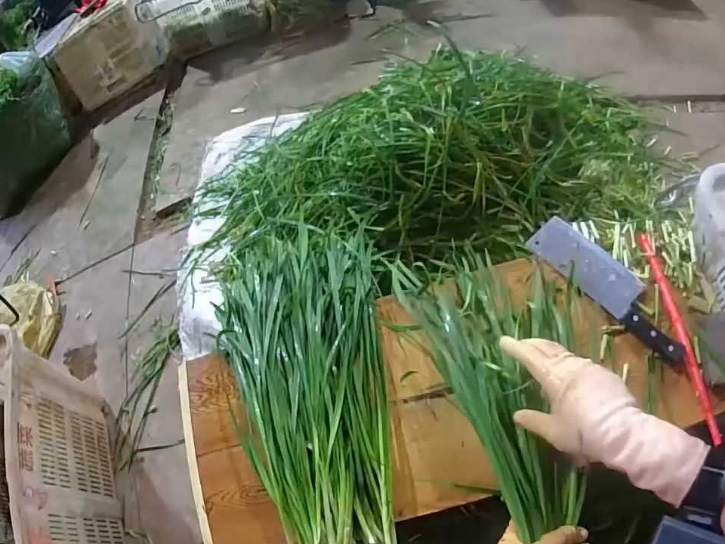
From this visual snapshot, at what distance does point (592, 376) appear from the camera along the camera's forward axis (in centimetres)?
37.0

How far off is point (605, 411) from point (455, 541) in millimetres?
434

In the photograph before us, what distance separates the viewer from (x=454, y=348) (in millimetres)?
519

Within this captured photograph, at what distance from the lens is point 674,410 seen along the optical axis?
0.485 meters

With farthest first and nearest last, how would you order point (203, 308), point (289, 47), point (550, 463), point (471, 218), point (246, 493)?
point (289, 47), point (203, 308), point (471, 218), point (246, 493), point (550, 463)

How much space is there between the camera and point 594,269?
59.8cm

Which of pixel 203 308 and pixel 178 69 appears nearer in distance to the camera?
pixel 203 308

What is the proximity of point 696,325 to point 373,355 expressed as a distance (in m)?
0.463

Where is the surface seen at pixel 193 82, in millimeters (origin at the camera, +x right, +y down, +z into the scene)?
(-718, -772, 1687)

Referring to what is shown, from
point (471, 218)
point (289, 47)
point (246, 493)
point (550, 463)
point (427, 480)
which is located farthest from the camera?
point (289, 47)

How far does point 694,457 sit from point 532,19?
162.5 centimetres

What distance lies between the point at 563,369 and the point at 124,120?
191.9cm

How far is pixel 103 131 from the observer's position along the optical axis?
1.696m

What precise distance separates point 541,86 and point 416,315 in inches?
21.95

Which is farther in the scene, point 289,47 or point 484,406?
point 289,47

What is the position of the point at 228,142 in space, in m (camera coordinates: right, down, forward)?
(-0.424, -0.400, 1.349)

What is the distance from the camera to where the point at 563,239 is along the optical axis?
636 mm

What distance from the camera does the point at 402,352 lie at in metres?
0.616

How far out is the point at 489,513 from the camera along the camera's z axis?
621mm

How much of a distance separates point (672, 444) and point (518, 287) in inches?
13.12

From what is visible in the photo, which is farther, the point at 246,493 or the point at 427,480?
the point at 246,493

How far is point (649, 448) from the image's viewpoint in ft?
0.949

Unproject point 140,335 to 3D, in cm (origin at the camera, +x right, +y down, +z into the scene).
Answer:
(-59.0, 13.7, 110.8)
